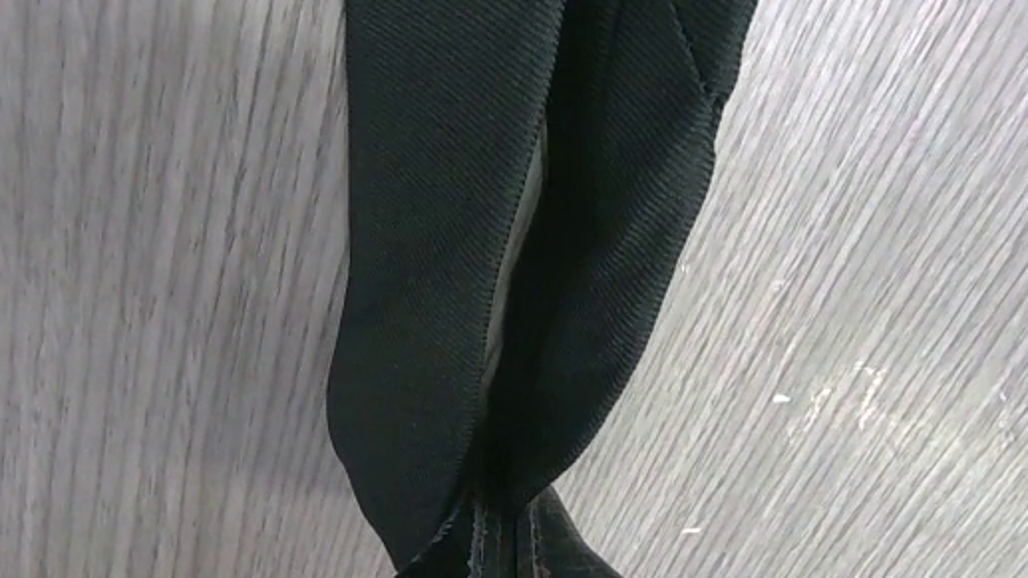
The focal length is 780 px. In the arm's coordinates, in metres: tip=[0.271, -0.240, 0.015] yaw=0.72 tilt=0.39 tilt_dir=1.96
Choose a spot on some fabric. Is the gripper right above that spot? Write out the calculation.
Fabric: at (577, 38)
Where the gripper would land: (509, 481)
Offset right in the image: about 0.011 m
Offset up in the image: about 0.079 m
Image right, in the arm's axes = (cos(yaw), sin(yaw)) = (cos(0.72), sin(0.72)) = (0.752, 0.659)
Image up, in the arm's axes = (-sin(yaw), cos(yaw)) = (-0.659, 0.752)
Move = offset right * image right + offset up * image up = 0.011 * (0.752, 0.659) + 0.079 * (-0.659, 0.752) = (-0.044, 0.067) m
Goal = tip + move = (0.271, -0.240) + (-0.044, 0.067) = (0.227, -0.173) m
Distance to move = sqrt((-0.044)^2 + 0.067^2) = 0.080 m
Lined up (within 0.02 m)? 0.080 >= 0.02, so no
